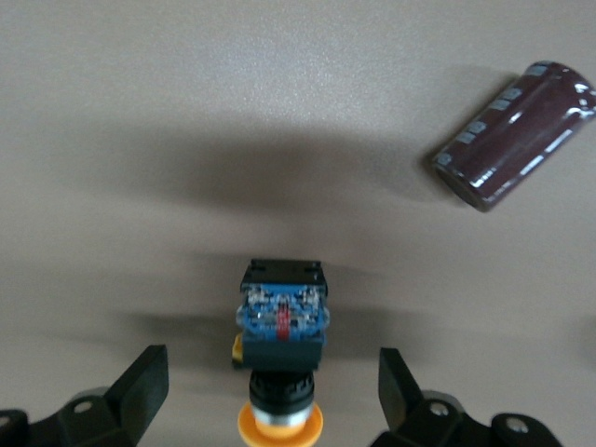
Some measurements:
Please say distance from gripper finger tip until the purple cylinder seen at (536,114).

around 14.2 cm

